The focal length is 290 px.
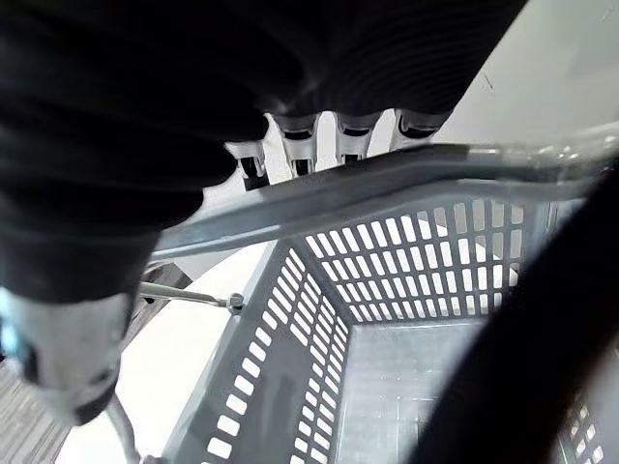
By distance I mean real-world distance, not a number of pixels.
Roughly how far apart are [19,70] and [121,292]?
0.050 m

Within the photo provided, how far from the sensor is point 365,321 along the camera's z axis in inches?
13.63

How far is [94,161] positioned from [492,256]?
0.887ft

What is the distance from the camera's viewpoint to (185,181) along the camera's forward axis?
2.44 inches

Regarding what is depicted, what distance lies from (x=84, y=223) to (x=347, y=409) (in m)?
0.305

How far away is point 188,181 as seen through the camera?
6.2 cm

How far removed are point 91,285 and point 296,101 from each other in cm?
6.2

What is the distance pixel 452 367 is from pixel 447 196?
0.812 ft

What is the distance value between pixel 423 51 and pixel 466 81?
0.021 metres

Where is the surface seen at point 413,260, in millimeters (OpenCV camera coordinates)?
(103, 16, 269)

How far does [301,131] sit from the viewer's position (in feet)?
0.400

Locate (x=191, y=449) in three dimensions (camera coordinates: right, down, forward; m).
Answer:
(-0.060, 0.113, 0.159)

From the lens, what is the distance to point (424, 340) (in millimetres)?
304

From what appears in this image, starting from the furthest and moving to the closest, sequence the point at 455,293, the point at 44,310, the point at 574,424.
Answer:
1. the point at 455,293
2. the point at 574,424
3. the point at 44,310

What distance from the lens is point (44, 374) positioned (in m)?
0.079

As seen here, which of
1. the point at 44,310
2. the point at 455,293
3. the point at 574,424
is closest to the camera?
the point at 44,310

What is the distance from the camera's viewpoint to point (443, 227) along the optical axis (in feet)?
0.786

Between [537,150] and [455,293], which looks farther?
[455,293]

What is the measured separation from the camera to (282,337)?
0.250 m

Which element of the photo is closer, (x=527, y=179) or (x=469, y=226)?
(x=527, y=179)

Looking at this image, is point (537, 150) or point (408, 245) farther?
point (408, 245)

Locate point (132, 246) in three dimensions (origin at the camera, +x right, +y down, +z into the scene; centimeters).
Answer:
(-3.7, 0.1, 6.4)

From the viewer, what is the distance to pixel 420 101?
79mm
